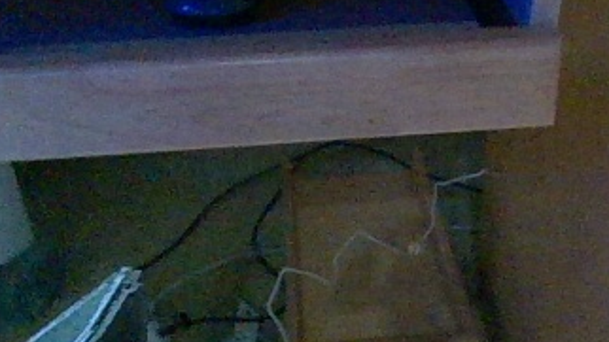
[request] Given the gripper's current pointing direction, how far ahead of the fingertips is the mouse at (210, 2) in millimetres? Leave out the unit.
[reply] 257
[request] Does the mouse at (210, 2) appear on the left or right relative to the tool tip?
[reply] left
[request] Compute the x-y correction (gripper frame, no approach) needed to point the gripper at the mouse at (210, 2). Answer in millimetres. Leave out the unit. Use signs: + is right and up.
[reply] (-91, -55)
